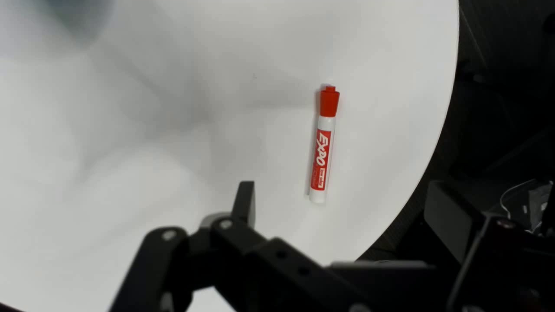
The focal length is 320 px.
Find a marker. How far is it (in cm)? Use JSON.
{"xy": [328, 93], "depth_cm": 30.0}
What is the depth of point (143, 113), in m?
0.299
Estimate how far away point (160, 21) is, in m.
0.273
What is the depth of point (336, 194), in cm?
35.6
